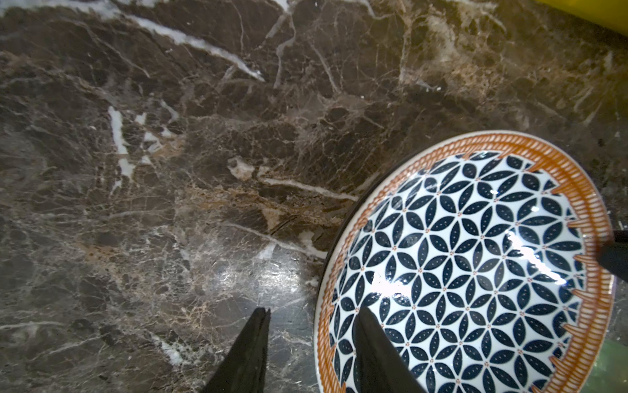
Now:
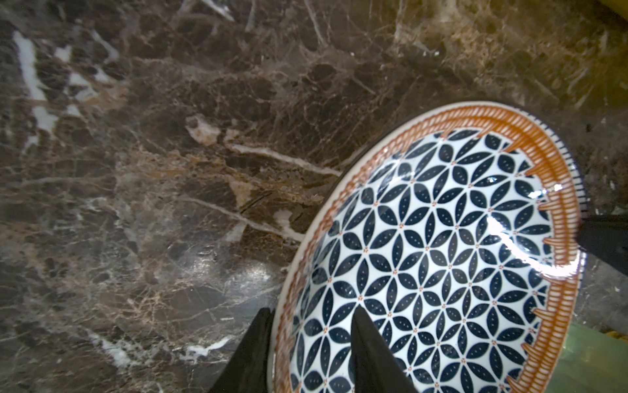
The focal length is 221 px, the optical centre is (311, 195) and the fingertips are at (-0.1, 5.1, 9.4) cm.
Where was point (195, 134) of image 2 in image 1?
[235, 172]
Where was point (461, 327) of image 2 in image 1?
[485, 331]
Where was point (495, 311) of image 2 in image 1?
[522, 322]
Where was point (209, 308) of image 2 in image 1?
[246, 316]
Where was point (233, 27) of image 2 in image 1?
[263, 86]
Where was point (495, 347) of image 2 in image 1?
[520, 356]
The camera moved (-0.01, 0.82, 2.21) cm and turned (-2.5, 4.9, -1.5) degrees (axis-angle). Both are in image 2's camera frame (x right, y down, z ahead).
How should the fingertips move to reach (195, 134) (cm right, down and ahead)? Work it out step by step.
Same point in image 1: (235, 172)
Lens distortion: small, but non-square pixels can throw off triangulation
Estimated depth ≈ 11.8 cm
Right of the camera ≈ -6.2 cm
Down from the camera ≈ -3.1 cm
From the fingertips = (right, down, depth) − fingertips = (-6.2, -3.1, 11.8) − (-0.1, 5.1, 9.4) = (-6.1, -8.2, 2.4) cm
Between the fingers? no
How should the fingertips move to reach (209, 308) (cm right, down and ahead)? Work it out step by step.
Same point in image 1: (246, 316)
Lens distortion: small
Corrected for the turn = (246, 316) rotated by (2.5, -4.9, 1.5) degrees = (224, 305)
Parallax in x = 224 − 209 = 15 px
Pixels from centre = 224 − 311 = -87 px
Depth = (focal length × move right − pixels from centre × move ahead) ÷ parallax = (221 × (-0.01) − (-87) × 2.21) ÷ 15 = (-2.21 − (-192.27)) ÷ 15 = 190.06 ÷ 15 = 12.7 cm
Right of the camera ≈ -5.9 cm
Down from the camera ≈ 6.1 cm
From the fingertips = (right, down, depth) − fingertips = (-5.9, 6.1, 12.7) − (-0.1, 5.1, 9.4) = (-5.8, 1.0, 3.3) cm
Between the fingers? no
